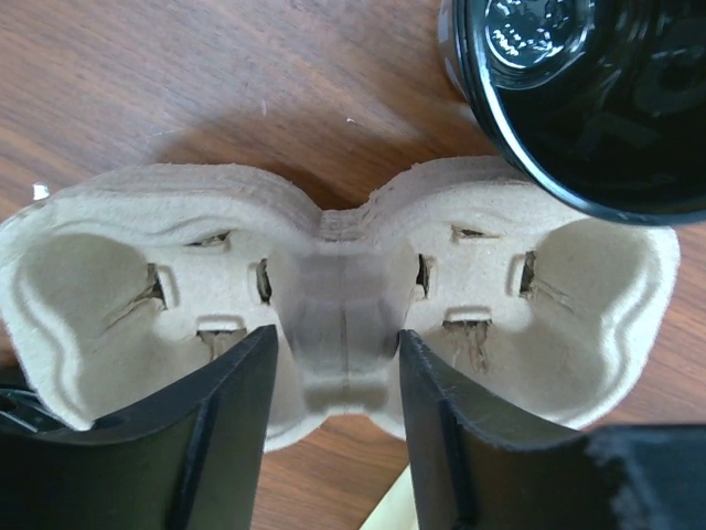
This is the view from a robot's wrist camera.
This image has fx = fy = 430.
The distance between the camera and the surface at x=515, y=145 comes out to 3.3 inches.
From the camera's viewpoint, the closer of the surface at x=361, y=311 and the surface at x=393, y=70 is the surface at x=361, y=311.
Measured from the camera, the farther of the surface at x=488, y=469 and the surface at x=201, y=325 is the surface at x=201, y=325.
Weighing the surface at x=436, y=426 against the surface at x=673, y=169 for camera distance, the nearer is the surface at x=436, y=426.
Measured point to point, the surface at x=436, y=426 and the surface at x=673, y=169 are 3.3 inches apart.
